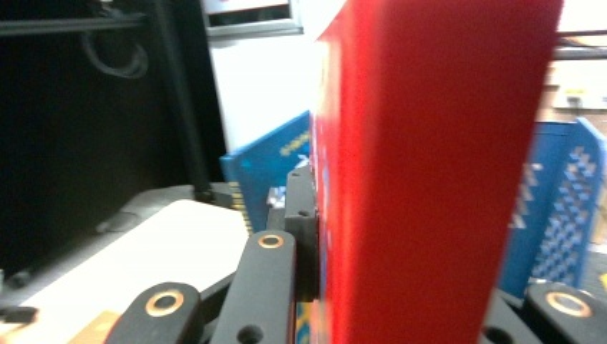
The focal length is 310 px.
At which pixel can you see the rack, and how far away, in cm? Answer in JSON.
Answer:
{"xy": [559, 215], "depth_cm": 30.8}

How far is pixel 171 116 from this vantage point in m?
1.652

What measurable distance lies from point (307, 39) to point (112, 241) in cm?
143.5

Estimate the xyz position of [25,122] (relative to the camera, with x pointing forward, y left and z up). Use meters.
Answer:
(1.189, 1.069, 0.190)

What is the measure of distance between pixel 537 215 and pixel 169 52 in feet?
5.118

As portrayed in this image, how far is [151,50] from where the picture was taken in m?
1.503

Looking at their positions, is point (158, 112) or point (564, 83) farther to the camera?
point (158, 112)

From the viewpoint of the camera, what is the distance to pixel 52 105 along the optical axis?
127.2 cm

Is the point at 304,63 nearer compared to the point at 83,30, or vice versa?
the point at 83,30

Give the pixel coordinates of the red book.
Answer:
[430,165]

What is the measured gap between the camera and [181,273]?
0.539m

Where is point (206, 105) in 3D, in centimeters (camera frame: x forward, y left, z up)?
(163.3, 50.3, 34.9)

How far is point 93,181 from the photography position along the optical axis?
4.931 feet

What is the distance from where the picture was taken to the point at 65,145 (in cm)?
134.7

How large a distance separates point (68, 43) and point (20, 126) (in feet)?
1.283

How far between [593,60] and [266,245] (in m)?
1.499

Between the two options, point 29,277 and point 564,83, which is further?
point 29,277

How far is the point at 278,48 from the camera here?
1604 millimetres

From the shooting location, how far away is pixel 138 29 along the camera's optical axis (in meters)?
1.462
